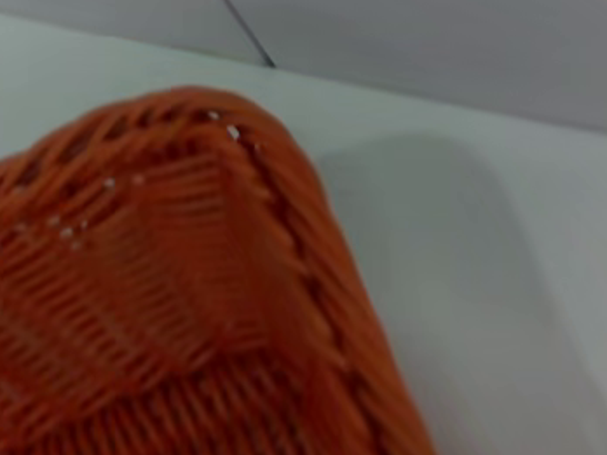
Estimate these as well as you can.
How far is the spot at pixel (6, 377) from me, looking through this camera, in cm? About 33.1 centimeters.
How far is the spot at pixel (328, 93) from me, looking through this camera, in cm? About 35.8 centimeters.
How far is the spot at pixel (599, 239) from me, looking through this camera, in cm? About 31.3 centimeters.
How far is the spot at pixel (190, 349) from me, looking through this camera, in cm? About 33.0 centimeters.
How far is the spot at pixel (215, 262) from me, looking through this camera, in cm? About 30.8 centimeters.
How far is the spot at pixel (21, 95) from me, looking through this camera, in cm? About 40.3 centimeters.
